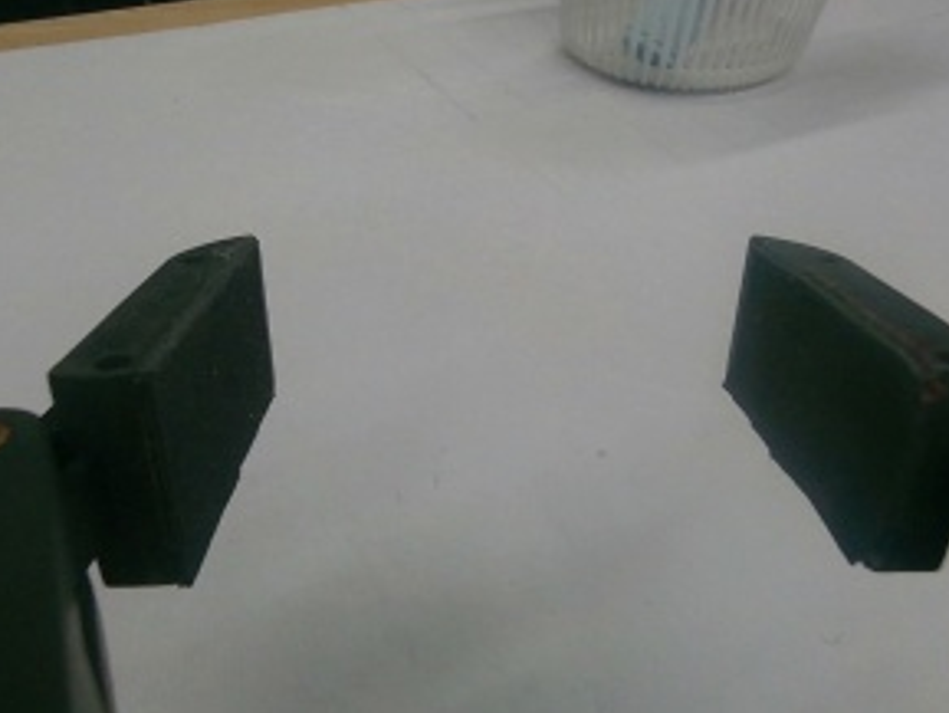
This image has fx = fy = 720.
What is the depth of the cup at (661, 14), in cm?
33.5
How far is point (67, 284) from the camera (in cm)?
21.5
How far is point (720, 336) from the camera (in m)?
0.21
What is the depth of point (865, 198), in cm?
27.6
